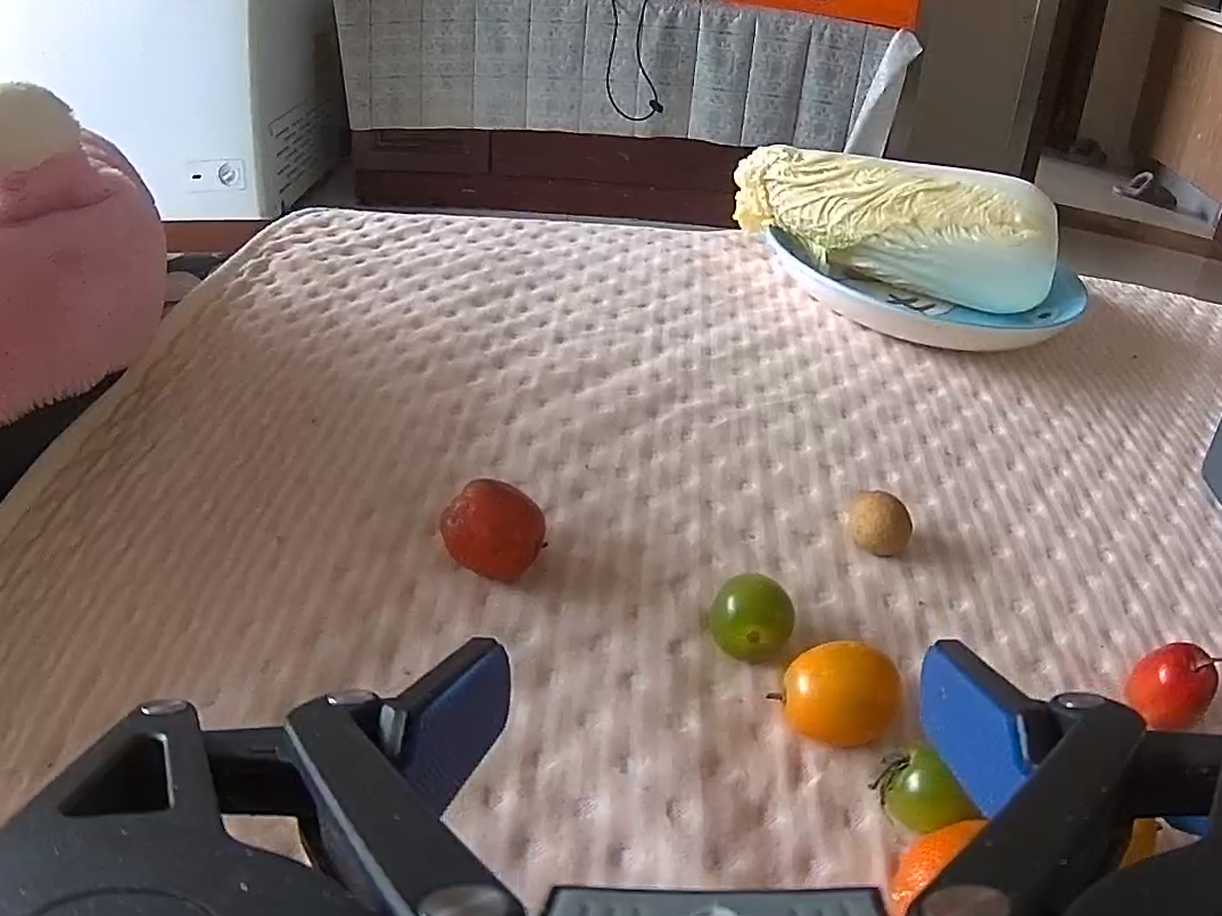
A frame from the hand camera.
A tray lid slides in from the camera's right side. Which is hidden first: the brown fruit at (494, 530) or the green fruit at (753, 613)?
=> The green fruit.
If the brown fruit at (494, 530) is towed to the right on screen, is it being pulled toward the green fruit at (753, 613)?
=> Yes.
